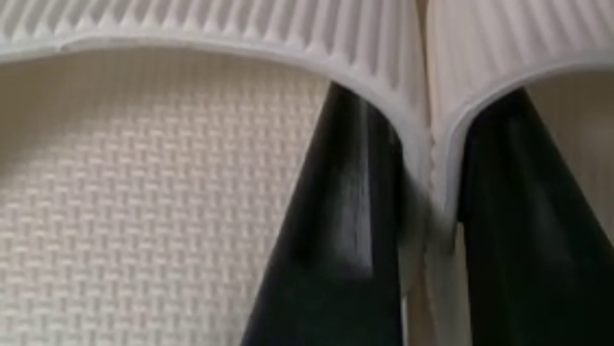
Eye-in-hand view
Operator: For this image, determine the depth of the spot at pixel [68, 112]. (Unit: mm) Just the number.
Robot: 145
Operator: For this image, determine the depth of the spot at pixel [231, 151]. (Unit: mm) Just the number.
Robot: 139
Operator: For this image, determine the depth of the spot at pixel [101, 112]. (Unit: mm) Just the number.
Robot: 145
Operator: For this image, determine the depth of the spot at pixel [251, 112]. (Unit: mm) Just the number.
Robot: 142
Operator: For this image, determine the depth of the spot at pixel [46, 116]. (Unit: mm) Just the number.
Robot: 144
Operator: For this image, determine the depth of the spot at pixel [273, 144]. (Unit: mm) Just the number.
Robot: 138
